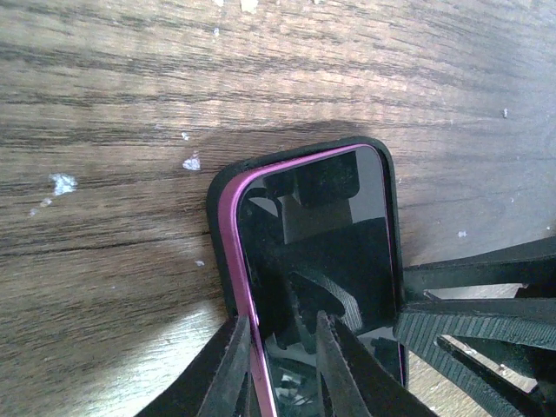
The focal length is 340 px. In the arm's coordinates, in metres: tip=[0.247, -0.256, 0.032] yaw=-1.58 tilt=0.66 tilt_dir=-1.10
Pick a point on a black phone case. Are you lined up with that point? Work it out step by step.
Black phone case: pixel (219, 217)
Going straight down, the gripper lands at: (268, 324)
Gap right in the picture ≈ -0.013 m
Gap up in the picture ≈ 0.033 m
Picture right, in the arm's axes = (cos(yaw), sin(yaw)) = (cos(-1.58), sin(-1.58)) = (-0.009, -1.000)
Picture up, in the arm's axes = (-sin(yaw), cos(yaw)) = (1.000, -0.009)
Move = gap right · picture right + gap up · picture up = -0.013 · (-0.009, -1.000) + 0.033 · (1.000, -0.009) = (0.033, 0.013) m
New position = tip + move = (0.247, -0.256) + (0.033, 0.013) = (0.280, -0.243) m
Length of the move = √(0.033² + 0.013²) = 0.035 m
Lined up (within 0.02 m)? 0.035 ≥ 0.02, so no
